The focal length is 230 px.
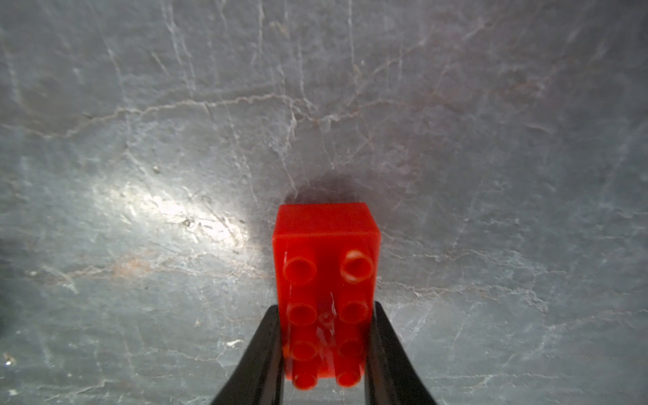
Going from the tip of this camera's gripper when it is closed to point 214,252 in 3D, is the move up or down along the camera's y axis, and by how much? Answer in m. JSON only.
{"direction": "up", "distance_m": 0.029}

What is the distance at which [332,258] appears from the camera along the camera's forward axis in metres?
0.071

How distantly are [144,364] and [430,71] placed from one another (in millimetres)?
174

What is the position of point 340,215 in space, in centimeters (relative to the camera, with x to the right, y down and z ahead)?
(0.7, 0.6, 7.8)

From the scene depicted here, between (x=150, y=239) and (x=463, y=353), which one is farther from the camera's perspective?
(x=463, y=353)

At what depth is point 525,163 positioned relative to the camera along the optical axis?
0.088 meters

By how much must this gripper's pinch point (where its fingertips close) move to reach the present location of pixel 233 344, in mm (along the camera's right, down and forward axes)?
(-43, 18, 16)

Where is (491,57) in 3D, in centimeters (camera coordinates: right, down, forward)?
(5.6, -4.2, 7.3)

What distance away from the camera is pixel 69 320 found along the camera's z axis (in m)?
0.099

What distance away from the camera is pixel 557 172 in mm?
90

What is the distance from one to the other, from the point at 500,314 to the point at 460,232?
58mm

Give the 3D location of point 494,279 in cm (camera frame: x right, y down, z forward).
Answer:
(8.4, 3.7, 10.8)

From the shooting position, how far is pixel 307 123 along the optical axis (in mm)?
76

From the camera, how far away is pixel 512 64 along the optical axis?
0.245 ft

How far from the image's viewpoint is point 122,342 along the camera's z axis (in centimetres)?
10.6

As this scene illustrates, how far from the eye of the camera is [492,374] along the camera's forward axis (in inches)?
5.35

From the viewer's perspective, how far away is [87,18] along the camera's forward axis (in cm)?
6.2

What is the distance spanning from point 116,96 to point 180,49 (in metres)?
0.025

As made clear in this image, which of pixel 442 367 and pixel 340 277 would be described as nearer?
pixel 340 277

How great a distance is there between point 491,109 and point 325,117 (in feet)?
0.192

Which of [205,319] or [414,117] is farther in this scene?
[205,319]

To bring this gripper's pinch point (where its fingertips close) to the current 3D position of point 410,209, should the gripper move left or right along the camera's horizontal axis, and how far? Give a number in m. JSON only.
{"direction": "right", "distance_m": 0.036}

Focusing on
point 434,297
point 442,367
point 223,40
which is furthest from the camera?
point 442,367

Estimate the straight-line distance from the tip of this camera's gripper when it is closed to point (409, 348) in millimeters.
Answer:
61

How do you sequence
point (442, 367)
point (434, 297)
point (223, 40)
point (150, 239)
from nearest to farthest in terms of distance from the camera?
point (223, 40) → point (150, 239) → point (434, 297) → point (442, 367)

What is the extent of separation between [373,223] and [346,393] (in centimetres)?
11.5

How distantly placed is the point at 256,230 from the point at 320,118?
4.7cm
